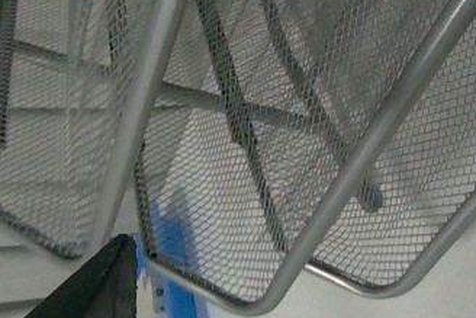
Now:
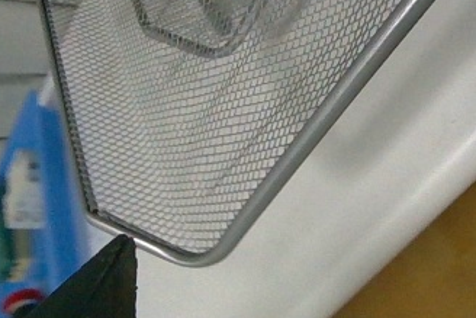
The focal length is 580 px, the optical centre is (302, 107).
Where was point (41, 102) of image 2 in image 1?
[163, 212]
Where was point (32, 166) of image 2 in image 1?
[159, 293]
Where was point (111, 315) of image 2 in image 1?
on the gripper
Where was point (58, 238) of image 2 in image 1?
out of view
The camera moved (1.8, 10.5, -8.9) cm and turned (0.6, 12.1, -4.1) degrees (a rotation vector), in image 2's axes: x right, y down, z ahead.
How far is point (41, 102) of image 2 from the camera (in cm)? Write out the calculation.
Match in image 1: (163, 212)
Lens distortion: small
Without the rotation = (163, 212) rotated by (-0.6, -12.1, 4.1) degrees = (16, 211)
Disparity in y = 211 - 102 = 109 px
Pixels from centre = 211 - 107 = 104 px
Depth = (focal length * move down - pixels from centre * move ahead) / disparity = (580 * 10.5 - 104 * (-8.9)) / 109 = (6090 - (-925.6)) / 109 = 7015.6 / 109 = 64.4 cm
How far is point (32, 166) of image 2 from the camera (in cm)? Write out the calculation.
Match in image 1: (159, 293)
Lens distortion: small
Without the rotation = (159, 293) rotated by (-0.6, -12.1, 4.1) degrees = (4, 299)
Disparity in y = 299 - 166 = 133 px
Pixels from centre = 299 - 107 = 192 px
Depth = (focal length * move down - pixels from centre * move ahead) / disparity = (580 * 10.5 - 192 * (-8.9)) / 133 = (6090 - (-1708.8)) / 133 = 7798.8 / 133 = 58.6 cm
